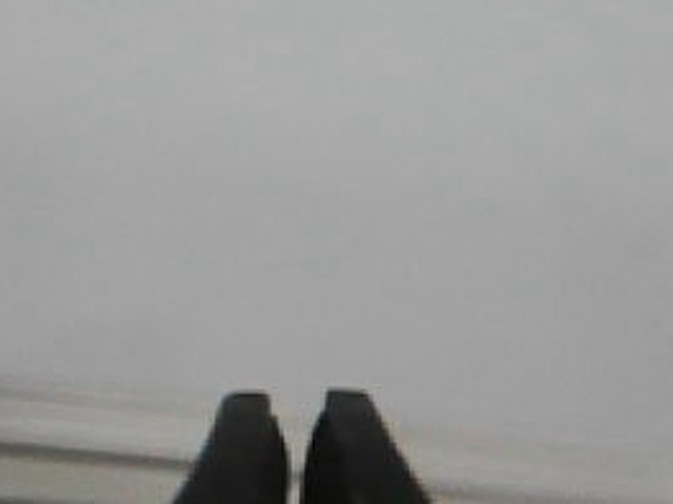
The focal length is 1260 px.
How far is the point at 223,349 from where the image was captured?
0.192 meters

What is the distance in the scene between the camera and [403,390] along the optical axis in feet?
0.651

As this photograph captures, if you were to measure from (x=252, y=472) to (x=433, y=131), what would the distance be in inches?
4.49

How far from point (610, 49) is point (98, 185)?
0.292ft

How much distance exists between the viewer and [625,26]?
21.4cm

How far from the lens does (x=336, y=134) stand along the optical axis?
0.199 m

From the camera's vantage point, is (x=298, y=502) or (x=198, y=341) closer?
(x=298, y=502)

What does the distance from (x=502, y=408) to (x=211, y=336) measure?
4.8cm

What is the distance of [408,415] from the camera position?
7.81 inches

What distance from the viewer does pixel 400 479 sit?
0.320 ft

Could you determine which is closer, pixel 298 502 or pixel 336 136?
pixel 298 502

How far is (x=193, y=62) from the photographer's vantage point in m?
0.194

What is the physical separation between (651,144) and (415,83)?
42 mm

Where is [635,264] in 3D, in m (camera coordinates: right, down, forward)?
(0.049, 0.002, 0.211)

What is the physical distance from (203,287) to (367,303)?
0.026 metres

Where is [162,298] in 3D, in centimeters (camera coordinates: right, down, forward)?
(-2.6, 0.7, 19.0)

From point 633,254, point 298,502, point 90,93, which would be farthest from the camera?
point 633,254

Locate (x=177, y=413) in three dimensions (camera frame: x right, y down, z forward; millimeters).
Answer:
(-23, 24, 189)

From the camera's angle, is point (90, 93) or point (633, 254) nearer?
point (90, 93)

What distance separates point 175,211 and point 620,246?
7.4 cm

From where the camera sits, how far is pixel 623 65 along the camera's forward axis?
0.213 meters

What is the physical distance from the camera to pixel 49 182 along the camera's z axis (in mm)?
187

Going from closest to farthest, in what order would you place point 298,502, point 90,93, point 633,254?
point 298,502 < point 90,93 < point 633,254
